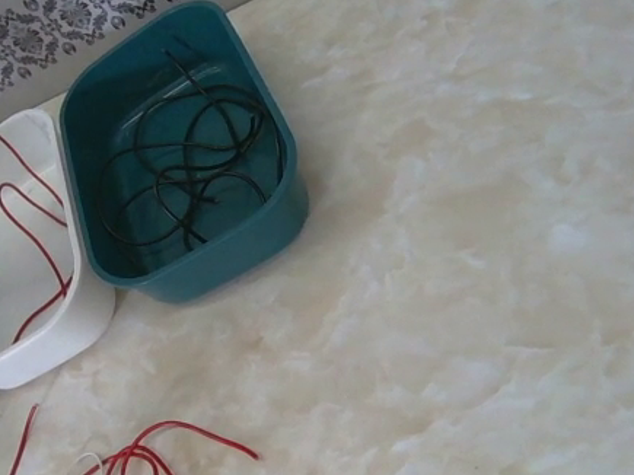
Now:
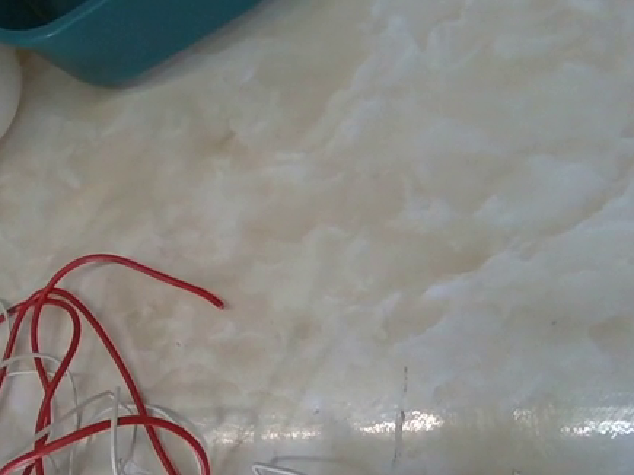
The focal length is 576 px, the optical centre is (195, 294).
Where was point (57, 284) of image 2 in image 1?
[140, 442]
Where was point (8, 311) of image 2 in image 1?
[102, 461]
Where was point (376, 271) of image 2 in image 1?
[360, 433]
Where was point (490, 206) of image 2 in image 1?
[430, 389]
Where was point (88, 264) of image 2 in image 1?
[162, 428]
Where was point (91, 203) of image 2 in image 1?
[163, 384]
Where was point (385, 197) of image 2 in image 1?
[363, 382]
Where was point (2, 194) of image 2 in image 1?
[98, 376]
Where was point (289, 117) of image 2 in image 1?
[298, 328]
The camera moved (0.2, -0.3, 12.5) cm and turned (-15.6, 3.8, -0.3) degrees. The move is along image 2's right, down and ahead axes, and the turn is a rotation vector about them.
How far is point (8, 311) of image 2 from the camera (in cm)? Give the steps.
In image 1: (102, 461)
Lens distortion: small
With the camera's turn undone = (102, 461) rotated by (15.6, -3.8, 0.3) degrees = (66, 300)
Shift in x = 66 - 8 = 58 px
Pixels from centre = 66 - 195 = -129 px
Depth = (focal length × move right - pixels from centre × move ahead) / shift = (576 × 0.2 - (-129) × 12.5) / 58 = (115.2 - (-1612.5)) / 58 = 1727.7 / 58 = 29.8 cm
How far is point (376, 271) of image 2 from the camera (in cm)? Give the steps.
In image 1: (360, 433)
Lens distortion: small
With the camera's turn undone = (360, 433) rotated by (15.6, -3.8, 0.3) degrees = (315, 273)
Shift in x = 315 - 376 = -61 px
Pixels from centre = 315 - 195 = 120 px
Depth = (focal length × move right - pixels from centre × move ahead) / shift = (576 × 0.2 - 120 × 12.5) / (-61) = (115.2 - 1500) / (-61) = -1384.8 / (-61) = 22.7 cm
